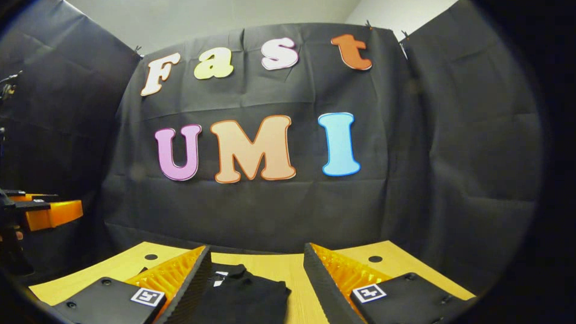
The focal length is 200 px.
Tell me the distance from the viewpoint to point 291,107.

33.9 inches.

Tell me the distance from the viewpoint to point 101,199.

30.6 inches.

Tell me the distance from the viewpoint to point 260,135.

33.8 inches.

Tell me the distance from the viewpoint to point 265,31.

36.9 inches.

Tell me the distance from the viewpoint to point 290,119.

33.7 inches.

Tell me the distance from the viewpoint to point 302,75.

34.6 inches.

